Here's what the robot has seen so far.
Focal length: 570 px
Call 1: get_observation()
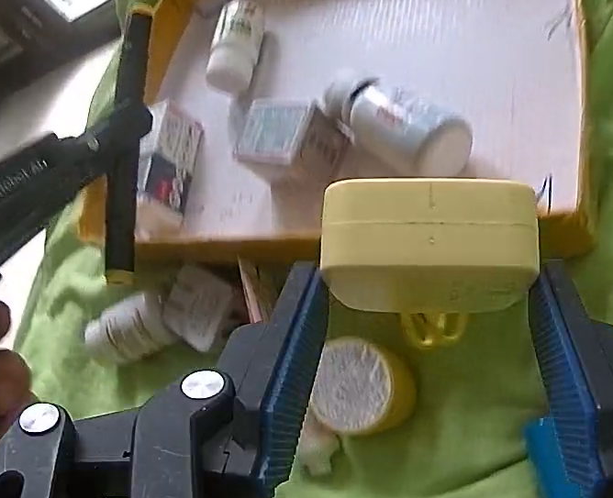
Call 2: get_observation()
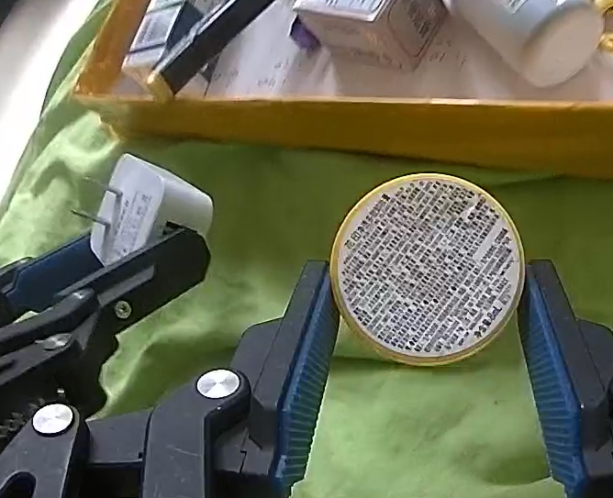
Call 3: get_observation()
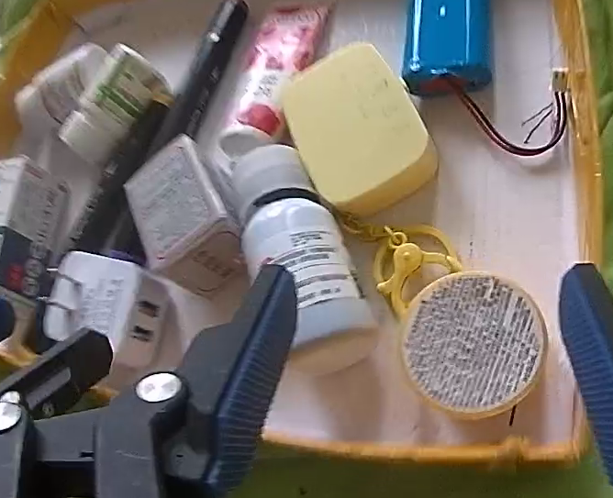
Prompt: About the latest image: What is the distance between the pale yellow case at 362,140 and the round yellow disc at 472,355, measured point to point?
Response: The distance is about 3.5 inches.

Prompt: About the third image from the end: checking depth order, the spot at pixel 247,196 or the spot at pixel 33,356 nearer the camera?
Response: The spot at pixel 247,196 is in front.

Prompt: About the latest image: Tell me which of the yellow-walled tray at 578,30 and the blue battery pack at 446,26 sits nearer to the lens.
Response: The yellow-walled tray is nearer the lens.

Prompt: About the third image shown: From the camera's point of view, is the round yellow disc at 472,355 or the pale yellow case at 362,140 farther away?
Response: Probably the pale yellow case.

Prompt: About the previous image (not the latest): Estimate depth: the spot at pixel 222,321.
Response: I'd say 8.7 inches.

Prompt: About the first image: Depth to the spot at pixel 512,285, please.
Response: Estimated at 4.4 inches.

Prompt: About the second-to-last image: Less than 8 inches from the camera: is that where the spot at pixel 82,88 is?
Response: nope

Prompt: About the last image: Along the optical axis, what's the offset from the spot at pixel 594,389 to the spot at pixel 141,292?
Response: The spot at pixel 141,292 is farther by 4.9 inches.

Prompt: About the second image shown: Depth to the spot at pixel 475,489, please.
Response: Around 6.0 inches.

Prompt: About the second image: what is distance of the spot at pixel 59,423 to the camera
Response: Looks like 3.2 inches.

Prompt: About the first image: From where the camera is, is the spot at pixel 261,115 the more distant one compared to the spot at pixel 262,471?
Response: yep

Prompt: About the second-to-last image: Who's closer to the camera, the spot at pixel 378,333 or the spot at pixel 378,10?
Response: Looks like the spot at pixel 378,333.

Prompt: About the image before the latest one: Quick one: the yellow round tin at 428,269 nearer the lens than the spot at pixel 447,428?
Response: yep

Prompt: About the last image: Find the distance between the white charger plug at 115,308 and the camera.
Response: Approximately 8.2 inches.

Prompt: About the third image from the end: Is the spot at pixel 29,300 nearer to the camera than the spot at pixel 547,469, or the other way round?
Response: Looks like the spot at pixel 547,469.

